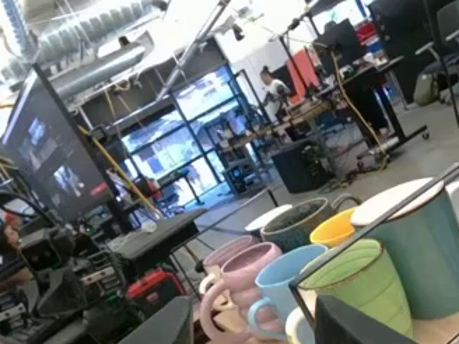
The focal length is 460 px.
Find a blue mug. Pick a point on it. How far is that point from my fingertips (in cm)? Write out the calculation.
Where the fingertips would meet: at (259, 312), depth ≈ 10.9 cm
Blue mug: at (277, 302), depth ≈ 48.7 cm
Forward = object depth - fingertip depth = 48.7 - 10.9 = 37.8 cm
Right of the fingertips ≈ 5.6 cm
Down from the fingertips ≈ 5.4 cm
Straight-line distance = √(forward² + right² + down²) = √(37.8² + 5.6² + 5.4²) = 38.6 cm
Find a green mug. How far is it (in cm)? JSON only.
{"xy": [357, 278], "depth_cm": 38.4}
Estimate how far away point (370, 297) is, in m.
0.388
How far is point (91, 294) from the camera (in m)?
0.614
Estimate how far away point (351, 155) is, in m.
4.498
